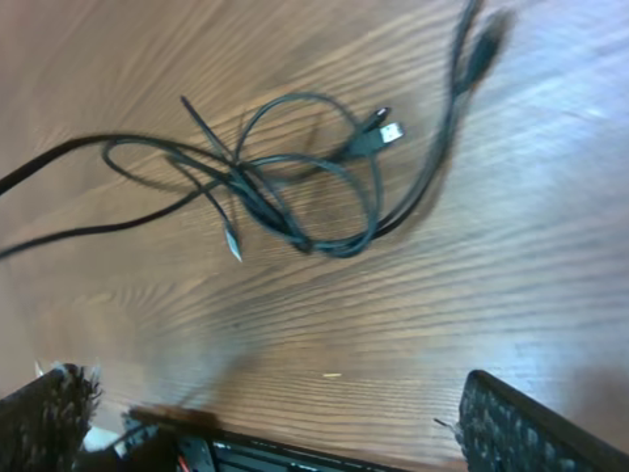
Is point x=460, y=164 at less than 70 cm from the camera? yes
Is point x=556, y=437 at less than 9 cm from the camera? yes
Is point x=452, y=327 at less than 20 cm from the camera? no
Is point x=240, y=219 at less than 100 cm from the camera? yes
